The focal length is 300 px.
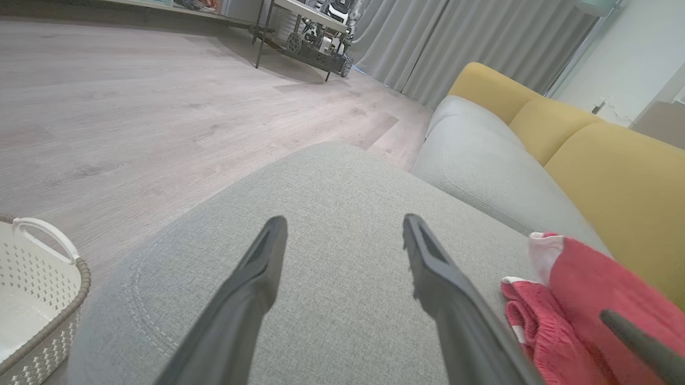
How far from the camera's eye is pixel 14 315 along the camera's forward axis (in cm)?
42.9

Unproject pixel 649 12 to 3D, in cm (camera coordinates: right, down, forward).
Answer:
(216.1, -126.2, 187.9)

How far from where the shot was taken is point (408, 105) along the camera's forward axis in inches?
114.72

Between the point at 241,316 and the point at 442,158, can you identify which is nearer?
the point at 241,316

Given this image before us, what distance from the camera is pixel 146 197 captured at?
2.476 ft

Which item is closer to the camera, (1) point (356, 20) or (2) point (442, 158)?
(2) point (442, 158)

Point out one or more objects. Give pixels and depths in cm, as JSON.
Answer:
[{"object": "dark-legged table", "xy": [299, 7], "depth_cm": 173.5}]

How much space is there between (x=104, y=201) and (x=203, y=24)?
7.108ft

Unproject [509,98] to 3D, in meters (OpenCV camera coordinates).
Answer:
(1.387, -0.783, 2.401)

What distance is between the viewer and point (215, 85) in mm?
1435

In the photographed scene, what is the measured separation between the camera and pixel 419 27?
3165mm

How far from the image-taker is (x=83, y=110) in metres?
0.90

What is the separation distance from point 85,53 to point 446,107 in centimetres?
196.7

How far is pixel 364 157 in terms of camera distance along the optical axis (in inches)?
21.10

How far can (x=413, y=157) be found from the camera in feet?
5.75

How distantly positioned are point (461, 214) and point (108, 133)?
1.01 metres

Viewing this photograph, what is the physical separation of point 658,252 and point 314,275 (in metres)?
0.92

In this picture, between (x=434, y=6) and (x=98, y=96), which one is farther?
(x=434, y=6)
